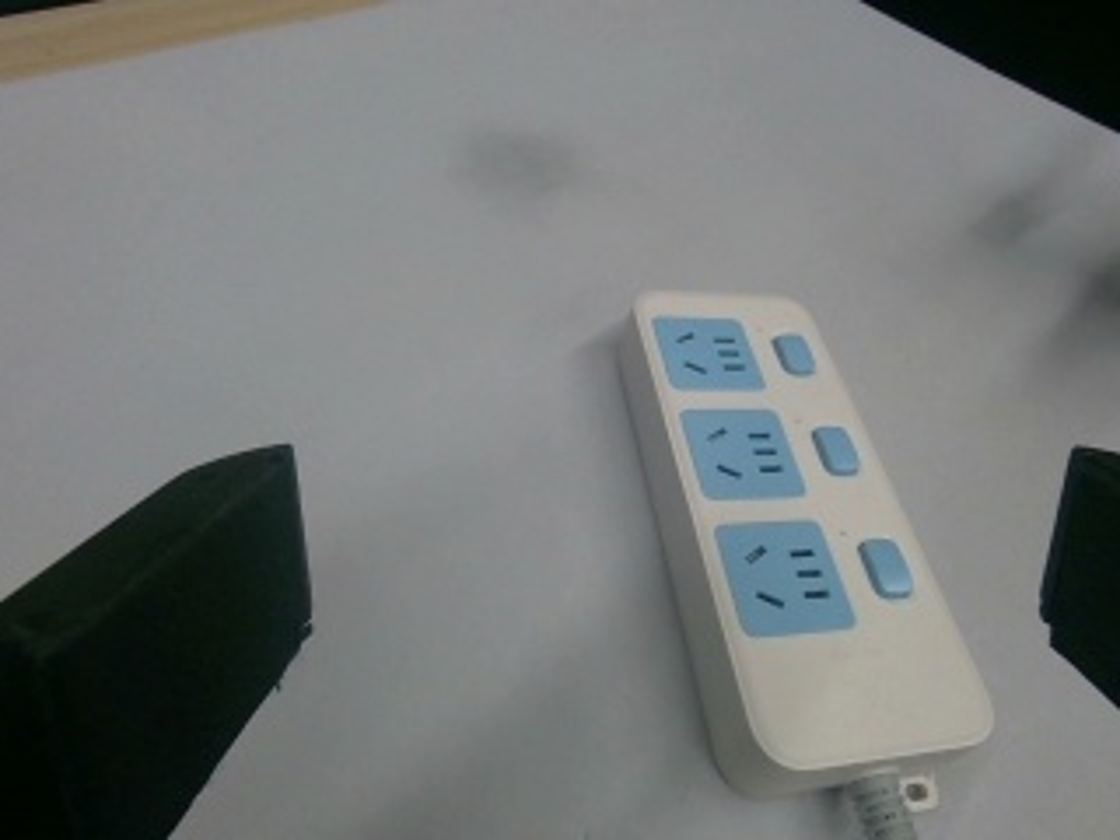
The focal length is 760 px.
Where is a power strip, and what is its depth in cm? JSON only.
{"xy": [838, 684], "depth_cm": 19.4}
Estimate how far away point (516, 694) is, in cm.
20.7
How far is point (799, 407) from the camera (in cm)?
25.3
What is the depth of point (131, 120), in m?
0.324
